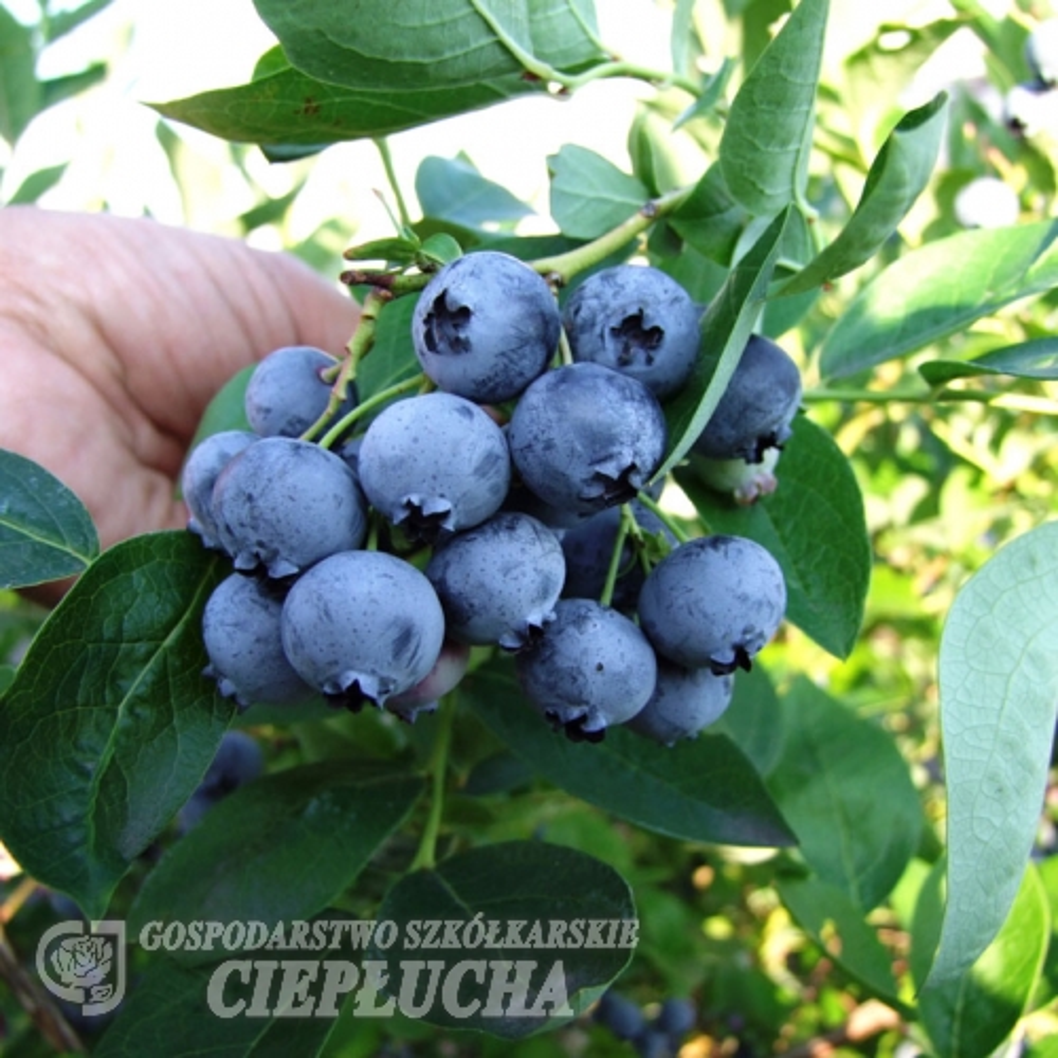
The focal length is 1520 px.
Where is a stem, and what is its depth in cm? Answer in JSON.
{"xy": [553, 263], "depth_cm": 18.5}
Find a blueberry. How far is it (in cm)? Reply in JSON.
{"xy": [362, 627], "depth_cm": 15.9}
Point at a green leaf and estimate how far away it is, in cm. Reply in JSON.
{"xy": [329, 111], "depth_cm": 19.4}
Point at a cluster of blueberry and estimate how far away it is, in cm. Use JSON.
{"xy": [494, 515], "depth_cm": 17.1}
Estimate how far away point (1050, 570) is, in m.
0.168
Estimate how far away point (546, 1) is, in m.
0.192
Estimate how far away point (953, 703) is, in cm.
15.6
